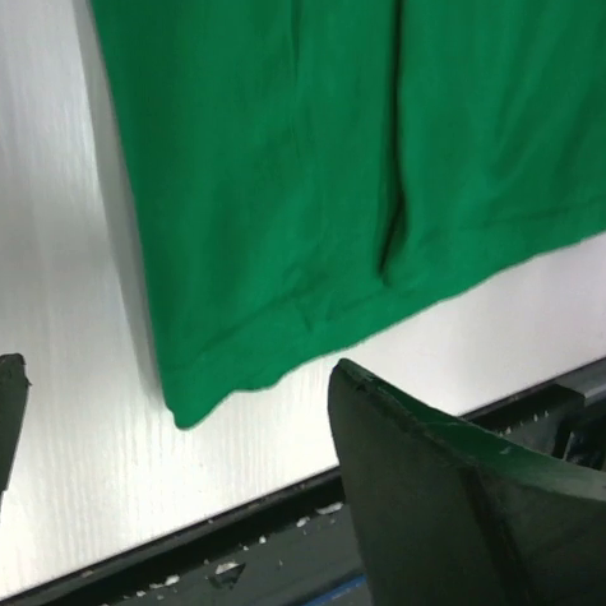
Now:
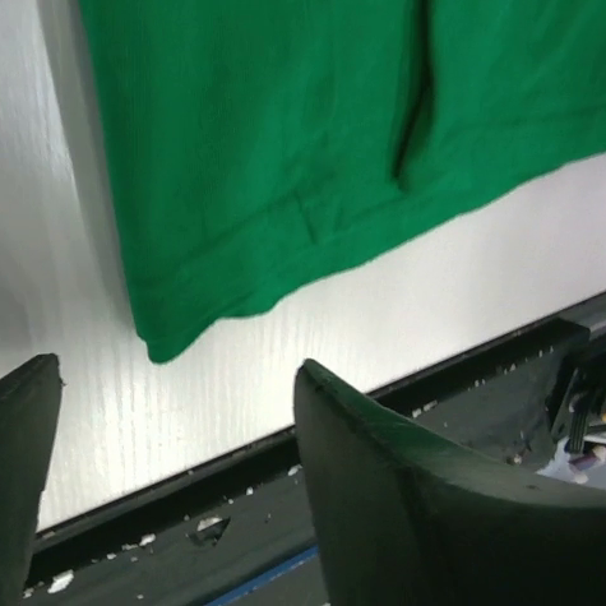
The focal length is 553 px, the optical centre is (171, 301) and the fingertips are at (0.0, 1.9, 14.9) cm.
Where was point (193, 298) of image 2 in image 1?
[212, 376]
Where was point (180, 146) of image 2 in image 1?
[200, 263]
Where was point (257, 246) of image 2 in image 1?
[263, 335]
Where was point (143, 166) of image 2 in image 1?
[171, 279]
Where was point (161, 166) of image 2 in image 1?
[185, 278]
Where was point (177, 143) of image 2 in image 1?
[198, 261]
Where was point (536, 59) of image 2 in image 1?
[497, 176]
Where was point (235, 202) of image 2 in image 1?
[244, 302]
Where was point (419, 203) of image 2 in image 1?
[402, 294]
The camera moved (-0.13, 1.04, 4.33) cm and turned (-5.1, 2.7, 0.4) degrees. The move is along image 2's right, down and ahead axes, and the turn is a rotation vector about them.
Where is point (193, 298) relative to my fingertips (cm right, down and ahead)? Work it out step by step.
Match in image 1: (212, 376)
Lens distortion: small
With the camera's turn undone = (212, 376) rotated by (5.1, -2.7, -0.4) degrees = (186, 326)
Parallax in y = 326 - 298 = 28 px
Pixels from centre = 326 - 301 = 25 px
Depth = (focal length · move down - pixels from centre · move ahead) / parallax = (553 · 1.04 - 25 · 4.33) / 28 = (575.12 - 108.25) / 28 = 466.87 / 28 = 16.7 cm
Right of the camera = (x - centre x) · depth / focal length = (193 - 171) · 16.7 / 553 = 0.7 cm
Down from the camera = (y - centre y) · depth / focal length = (298 - 301) · 16.7 / 553 = -0.1 cm
From the fingertips = (right, down, depth) - fingertips = (0.7, -0.1, 16.7) - (0.0, 1.9, 14.9) = (0.7, -2.0, 1.8) cm
Between the fingers? no
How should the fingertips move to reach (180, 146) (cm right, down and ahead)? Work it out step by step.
Match in image 1: (200, 263)
Lens distortion: small
With the camera's turn undone = (200, 263) rotated by (5.1, -2.7, -0.4) degrees = (174, 213)
Parallax in y = 213 - 146 = 67 px
Pixels from centre = 213 - 301 = -88 px
Depth = (focal length · move down - pixels from centre · move ahead) / parallax = (553 · 1.04 - (-88) · 4.33) / 67 = (575.12 - (-381.04)) / 67 = 956.16 / 67 = 14.3 cm
Right of the camera = (x - centre x) · depth / focal length = (180 - 171) · 14.3 / 553 = 0.2 cm
Down from the camera = (y - centre y) · depth / focal length = (146 - 301) · 14.3 / 553 = -4.0 cm
From the fingertips = (right, down, depth) - fingertips = (0.2, -4.0, 14.3) - (0.0, 1.9, 14.9) = (0.2, -5.9, -0.6) cm
Between the fingers? no
